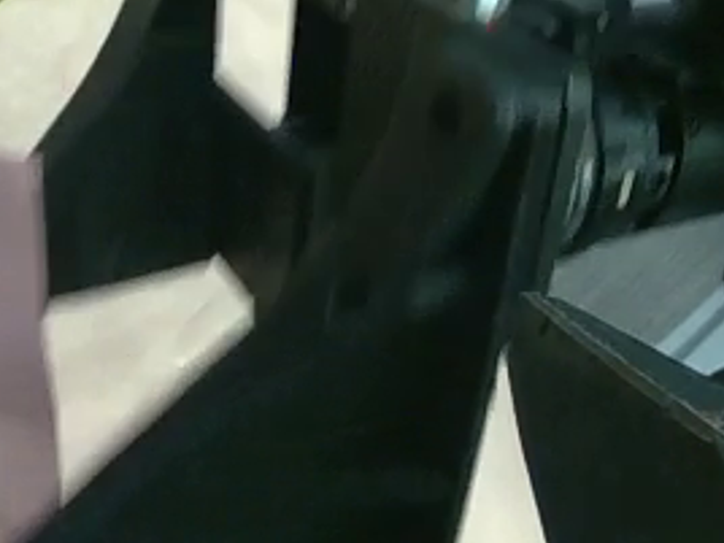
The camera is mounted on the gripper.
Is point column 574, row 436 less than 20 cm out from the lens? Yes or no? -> yes
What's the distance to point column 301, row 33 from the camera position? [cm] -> approximately 24.1 cm
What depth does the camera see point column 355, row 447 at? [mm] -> approximately 189 mm
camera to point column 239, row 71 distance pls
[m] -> approximately 0.533 m
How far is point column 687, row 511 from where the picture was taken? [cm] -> approximately 10.1 cm
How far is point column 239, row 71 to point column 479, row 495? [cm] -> approximately 24.0 cm
